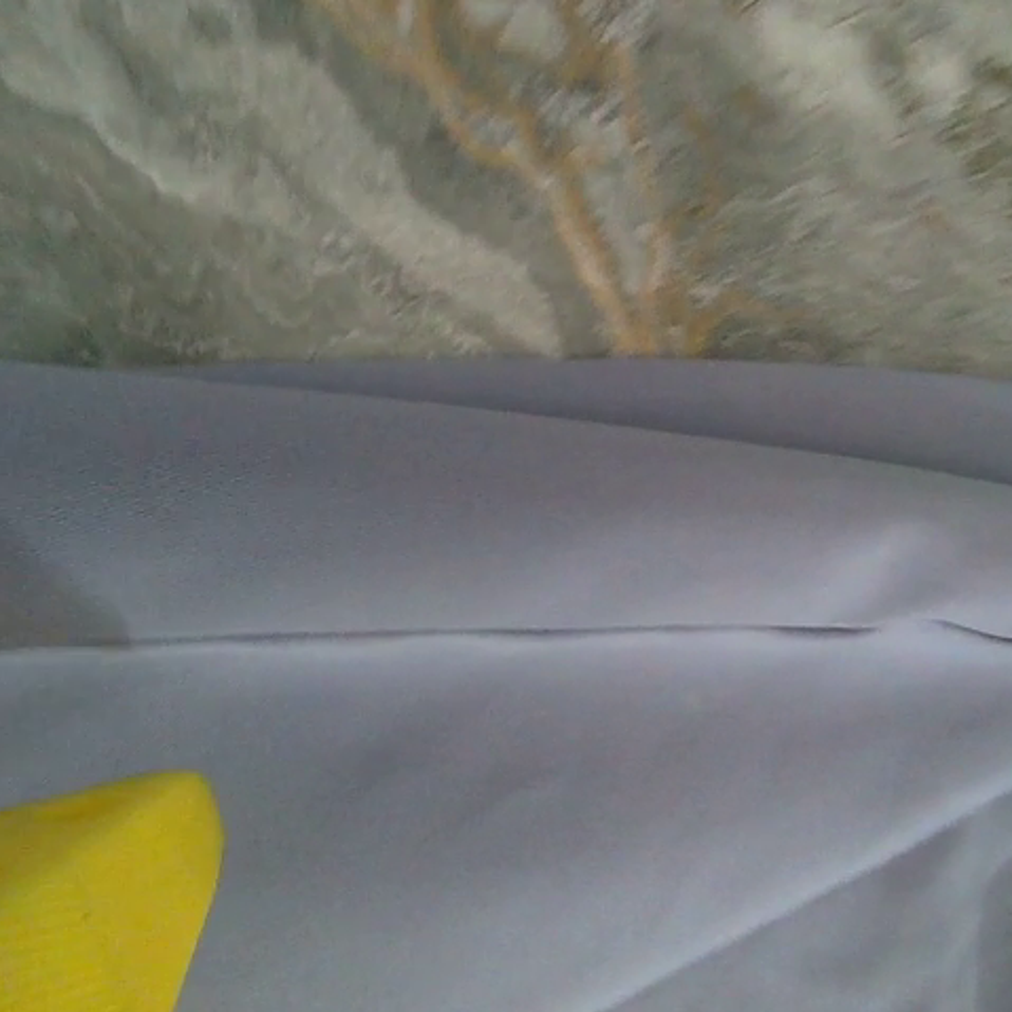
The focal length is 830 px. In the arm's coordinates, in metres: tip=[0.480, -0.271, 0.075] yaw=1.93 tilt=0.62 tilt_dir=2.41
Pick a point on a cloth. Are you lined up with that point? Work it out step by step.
Cloth: pixel (609, 719)
Where the gripper would land, going straight down: (474, 687)
Error right in the image ≈ 0.026 m
Error up in the image ≈ -0.012 m
Image right, in the arm's axes = (cos(yaw), sin(yaw)) = (cos(1.93), sin(1.93)) = (-0.352, 0.936)
Image up, in the arm's axes = (-sin(yaw), cos(yaw)) = (-0.936, -0.352)
Move = error right × image right + error up × image up = 0.026 × (-0.352, 0.936) + (-0.012) × (-0.936, -0.352) = (0.002, 0.029) m
Goal = tip + move = (0.480, -0.271) + (0.002, 0.029) = (0.482, -0.242) m
Length of the move = √(0.002² + 0.029²) = 0.029 m
Lined up (within 0.02 m)? 0.029 ≥ 0.02, so no
